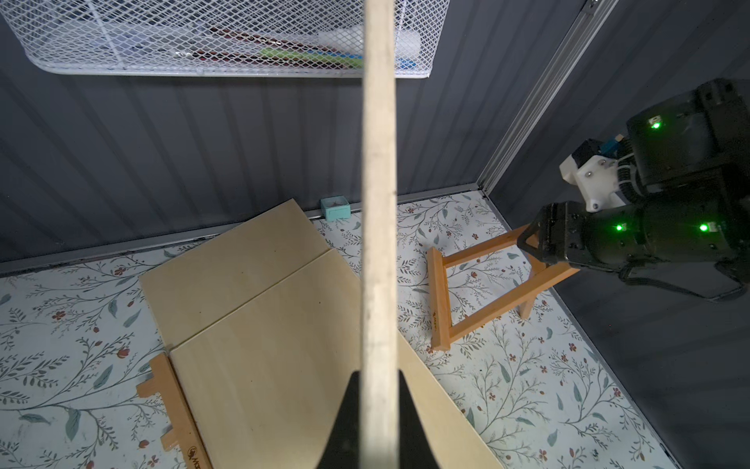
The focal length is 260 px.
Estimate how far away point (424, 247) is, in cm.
61.7
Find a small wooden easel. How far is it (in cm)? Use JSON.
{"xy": [545, 276], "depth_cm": 37.0}
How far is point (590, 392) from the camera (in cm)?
49.3
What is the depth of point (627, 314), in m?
0.527
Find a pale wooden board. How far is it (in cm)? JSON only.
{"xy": [204, 284], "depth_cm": 44.9}
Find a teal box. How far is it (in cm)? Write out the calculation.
Position in the image: (334, 206)
Edge pixels: (321, 210), (349, 205)
Span in pixels = √((349 - 321)² + (210 - 205)²) = 28 px
Real span ≈ 6.5 cm
Depth = focal length × real span / span in pixels = 260 × 6.5 / 28 = 60.4 cm
